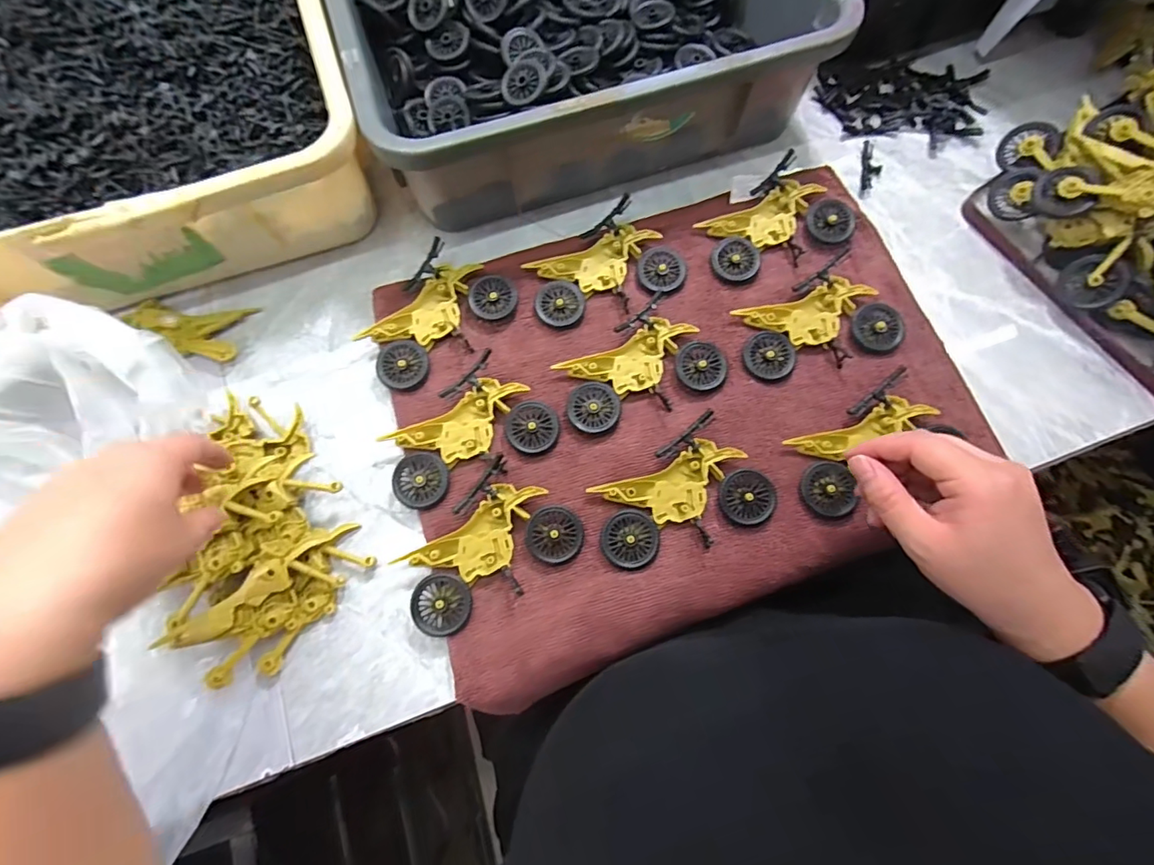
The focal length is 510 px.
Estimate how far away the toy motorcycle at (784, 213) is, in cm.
40.4
